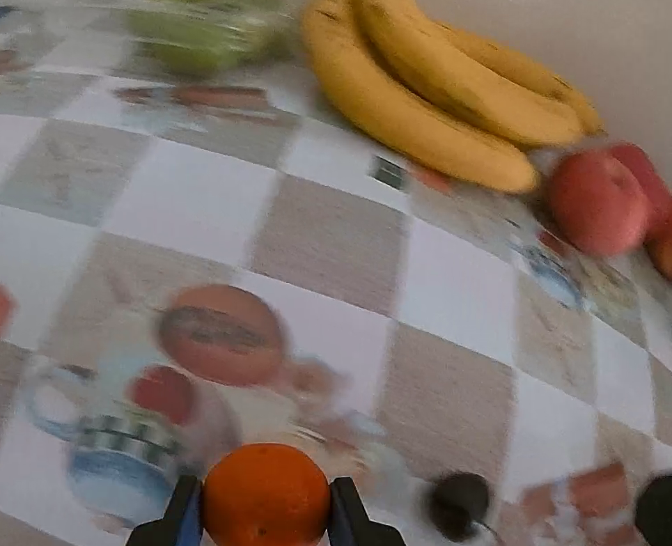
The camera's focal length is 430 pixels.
nearer the camera? pixel (19, 281) or pixel (186, 175)
Answer: Pixel (19, 281) is nearer the lens.
Which is the closer of the two, pixel (68, 386) or the tangerine near (264, 503)?
Answer: The closer one is the tangerine near (264, 503).
From this vantage point, how far off is pixel (181, 205)?
Answer: Depth: 183 millimeters.
State how much farther from the camera pixel (503, 320) is than pixel (78, 496).
Answer: Pixel (503, 320) sits 93 millimeters further back.
I need the actual distance from pixel (68, 386) to the tangerine near (264, 503), not the on-screen one.
Answer: Around 90 millimeters, point to point.
